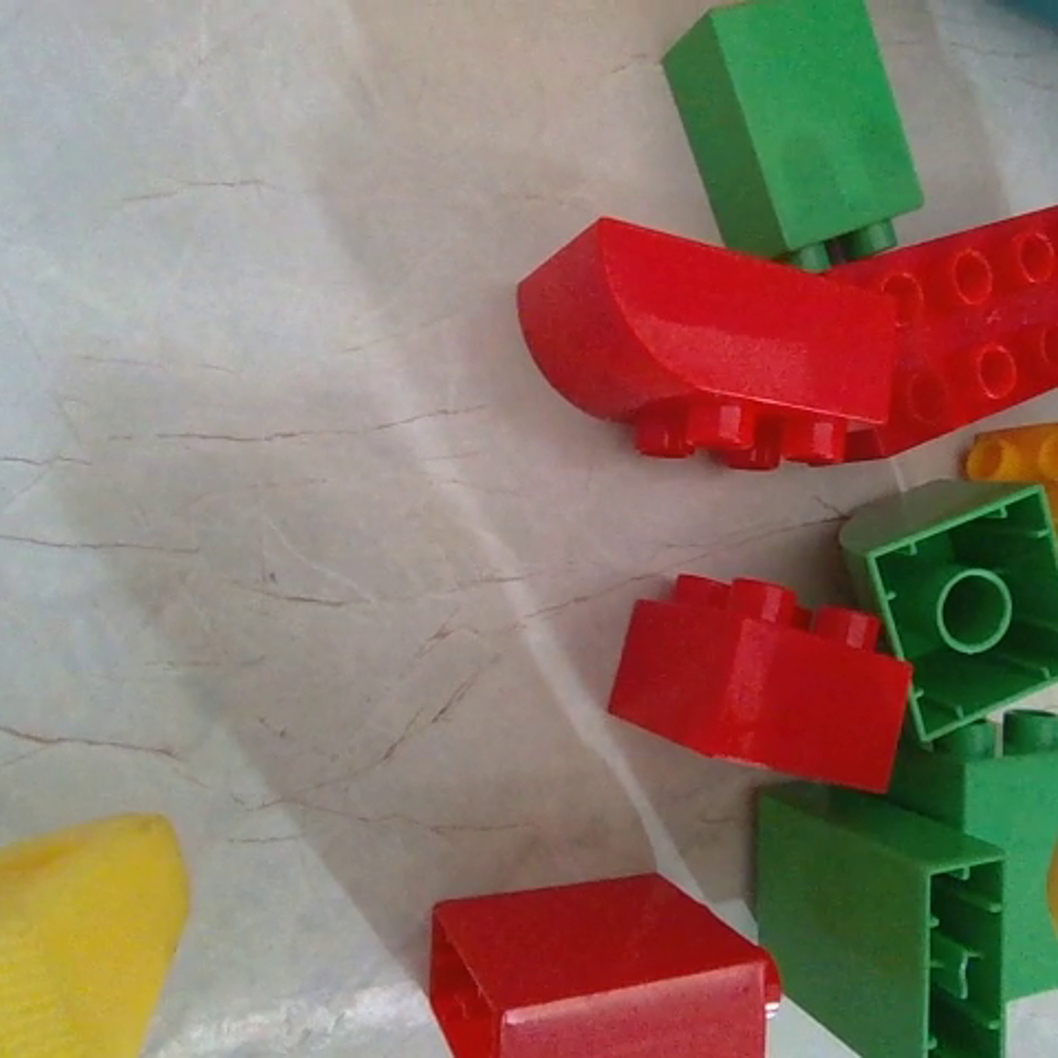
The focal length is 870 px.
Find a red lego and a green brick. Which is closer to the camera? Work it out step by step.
Red lego: at (618, 968), depth ≈ 11.1 cm
Green brick: at (781, 89), depth ≈ 13.5 cm
Compare the depths: 11.1 < 13.5
Answer: red lego
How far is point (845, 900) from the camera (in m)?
0.126
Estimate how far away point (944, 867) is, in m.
0.114
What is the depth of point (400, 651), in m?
0.125
